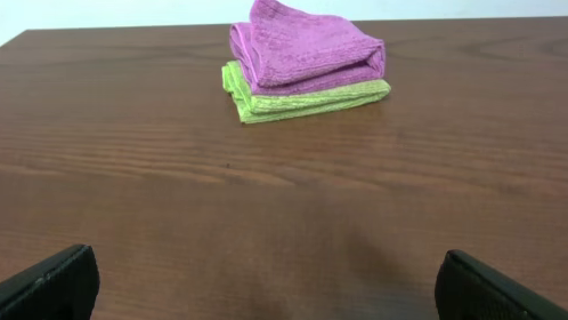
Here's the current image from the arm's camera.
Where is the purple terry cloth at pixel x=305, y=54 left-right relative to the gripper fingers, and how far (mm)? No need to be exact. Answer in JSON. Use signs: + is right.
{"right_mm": 41}
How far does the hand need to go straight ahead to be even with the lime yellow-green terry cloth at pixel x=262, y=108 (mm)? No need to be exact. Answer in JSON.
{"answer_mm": 274}
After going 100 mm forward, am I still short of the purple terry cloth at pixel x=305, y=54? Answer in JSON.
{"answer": true}
